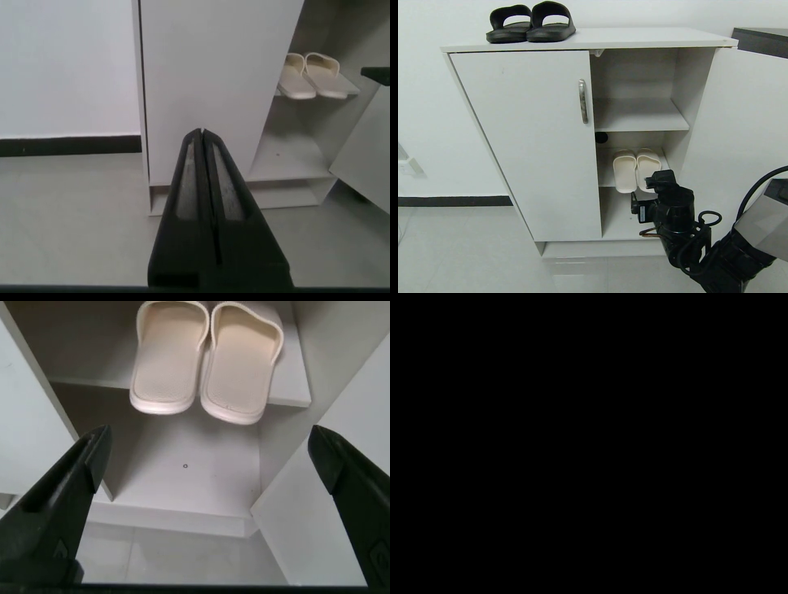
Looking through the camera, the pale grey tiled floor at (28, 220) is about 60 centimetres away.
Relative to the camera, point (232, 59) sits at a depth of 39 centimetres.
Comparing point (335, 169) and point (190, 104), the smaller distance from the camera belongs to point (190, 104).
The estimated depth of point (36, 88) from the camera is 61 centimetres.
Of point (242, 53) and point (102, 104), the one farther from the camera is point (102, 104).
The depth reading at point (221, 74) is 40 centimetres.
